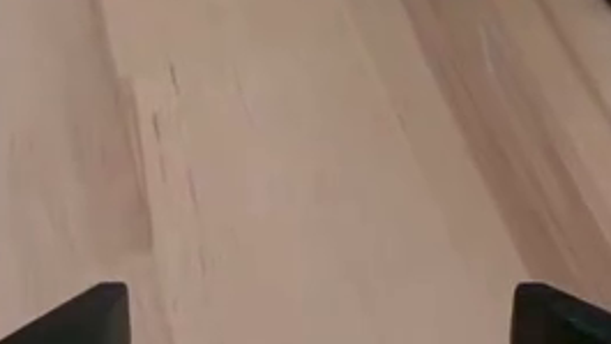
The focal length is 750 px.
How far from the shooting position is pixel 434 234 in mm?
244

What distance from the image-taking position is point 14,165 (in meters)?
0.26

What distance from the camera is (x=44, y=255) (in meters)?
0.24

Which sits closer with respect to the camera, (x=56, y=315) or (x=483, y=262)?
(x=56, y=315)

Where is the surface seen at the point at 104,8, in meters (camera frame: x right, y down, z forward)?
(-0.081, -0.066, 0.299)

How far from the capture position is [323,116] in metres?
0.27

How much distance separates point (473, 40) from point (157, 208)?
13.2cm

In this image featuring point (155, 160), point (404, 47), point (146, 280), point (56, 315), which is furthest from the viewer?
point (404, 47)

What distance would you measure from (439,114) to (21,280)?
0.15 metres

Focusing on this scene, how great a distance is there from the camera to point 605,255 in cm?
23.9

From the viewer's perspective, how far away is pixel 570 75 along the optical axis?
0.27m

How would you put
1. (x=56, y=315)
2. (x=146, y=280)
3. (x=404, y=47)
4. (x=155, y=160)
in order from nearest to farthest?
(x=56, y=315) → (x=146, y=280) → (x=155, y=160) → (x=404, y=47)

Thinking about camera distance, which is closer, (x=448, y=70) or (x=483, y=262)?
(x=483, y=262)

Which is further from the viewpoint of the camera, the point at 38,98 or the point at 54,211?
the point at 38,98

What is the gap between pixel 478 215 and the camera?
24.7 centimetres

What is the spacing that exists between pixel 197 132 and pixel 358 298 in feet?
0.27

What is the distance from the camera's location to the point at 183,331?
229 millimetres

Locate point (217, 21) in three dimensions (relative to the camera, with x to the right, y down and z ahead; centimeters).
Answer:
(-3.5, -5.9, 29.3)

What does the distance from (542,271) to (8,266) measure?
17.2 cm

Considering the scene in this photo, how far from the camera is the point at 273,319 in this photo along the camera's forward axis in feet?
0.76

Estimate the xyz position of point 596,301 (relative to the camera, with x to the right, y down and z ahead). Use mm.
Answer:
(88, 39, 231)

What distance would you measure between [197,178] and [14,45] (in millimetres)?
99

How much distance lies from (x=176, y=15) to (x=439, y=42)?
102mm
